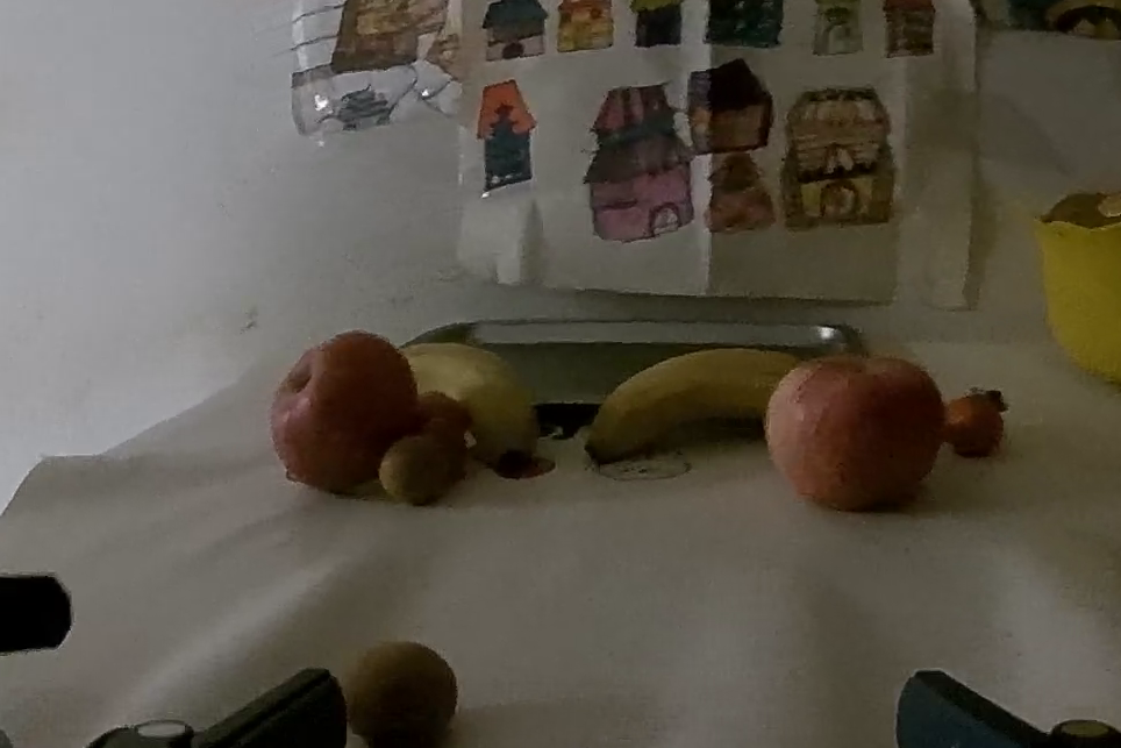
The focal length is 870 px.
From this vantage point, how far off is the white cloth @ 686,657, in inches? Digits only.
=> 9.8
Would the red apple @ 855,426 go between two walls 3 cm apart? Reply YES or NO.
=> NO.
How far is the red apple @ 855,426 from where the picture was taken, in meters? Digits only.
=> 0.314
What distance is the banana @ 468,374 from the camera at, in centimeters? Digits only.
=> 42.9
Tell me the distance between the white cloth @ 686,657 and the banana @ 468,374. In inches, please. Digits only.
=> 9.0
